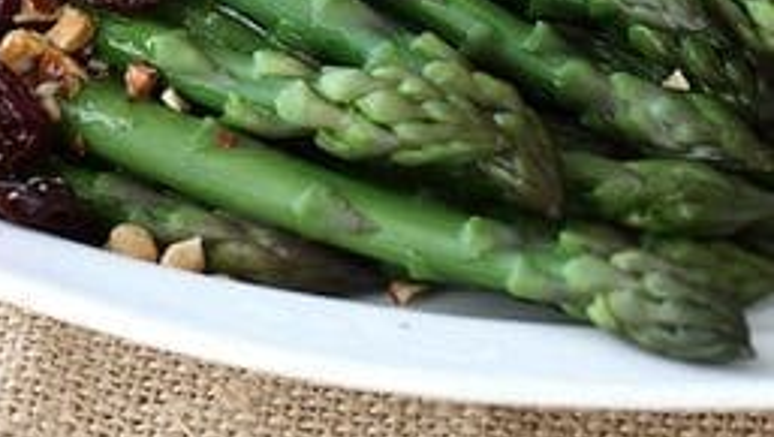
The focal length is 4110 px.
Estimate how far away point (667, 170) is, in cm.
59.6
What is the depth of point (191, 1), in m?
0.629
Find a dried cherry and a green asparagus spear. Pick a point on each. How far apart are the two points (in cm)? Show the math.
Dried cherry: at (25, 203), depth ≈ 60.2 cm
Green asparagus spear: at (417, 230), depth ≈ 59.4 cm
Offset in the image plane ≈ 5.7 cm
Depth offset = 60.2 - 59.4 = 0.8 cm
Total distance = sqrt(offset in the image plane^2 + depth offset^2) = sqrt(5.7^2 + 0.8^2) = 5.8 cm
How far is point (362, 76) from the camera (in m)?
0.602
